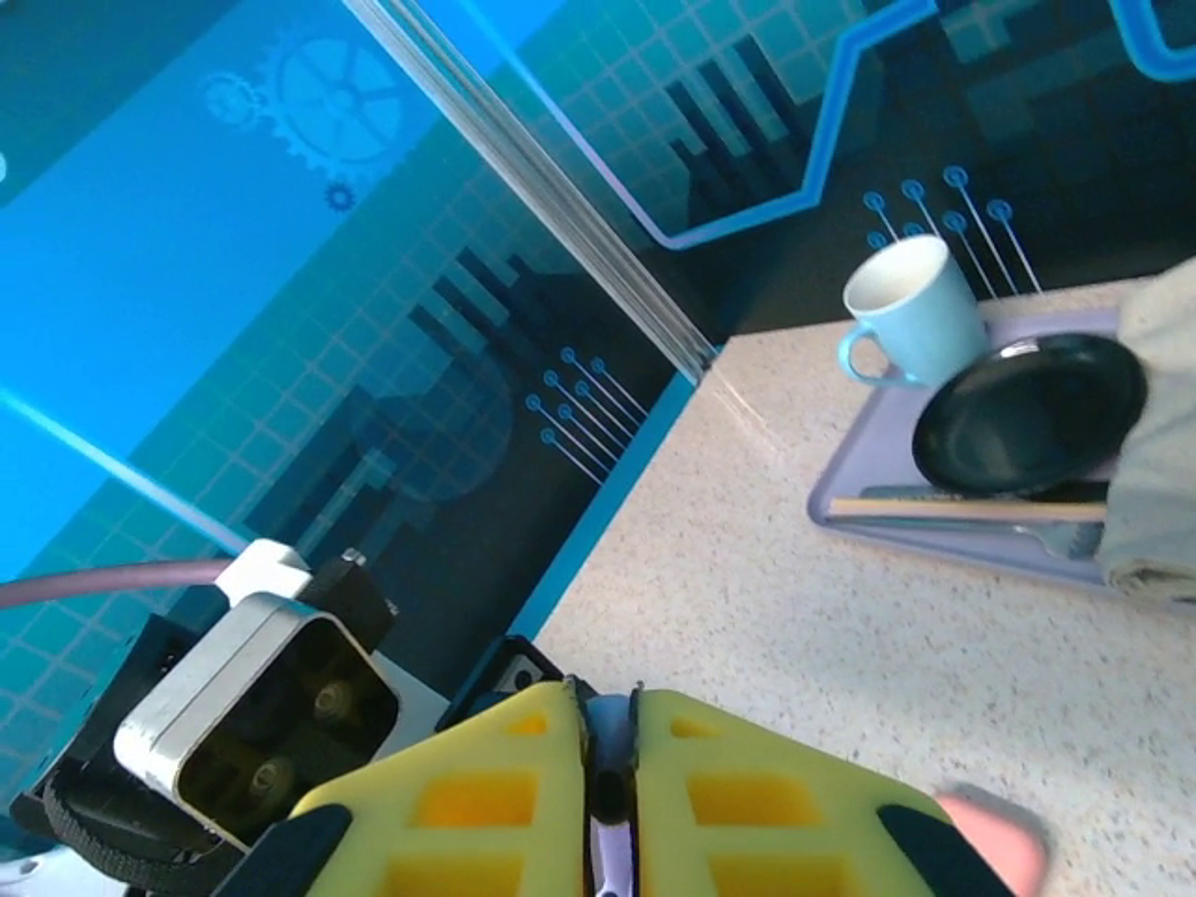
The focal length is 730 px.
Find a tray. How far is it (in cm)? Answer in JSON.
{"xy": [873, 456], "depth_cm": 59.7}
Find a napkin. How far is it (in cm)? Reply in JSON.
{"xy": [1148, 546], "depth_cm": 36.2}
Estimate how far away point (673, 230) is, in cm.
80.8
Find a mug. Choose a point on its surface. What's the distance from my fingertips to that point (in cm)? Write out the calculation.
Where the fingertips would meet: pixel (611, 727), depth ≈ 9.3 cm
Mug: pixel (911, 299), depth ≈ 53.2 cm
Ahead = object depth - fingertip depth = 53.2 - 9.3 = 43.9 cm
Right of the fingertips ≈ 22.5 cm
Down from the fingertips ≈ -14.9 cm
Straight-line distance = sqrt(ahead^2 + right^2 + down^2) = sqrt(43.9^2 + 22.5^2 + (-14.9)^2) = 51.5 cm
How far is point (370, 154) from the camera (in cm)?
74.8
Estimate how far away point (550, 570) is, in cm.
86.1
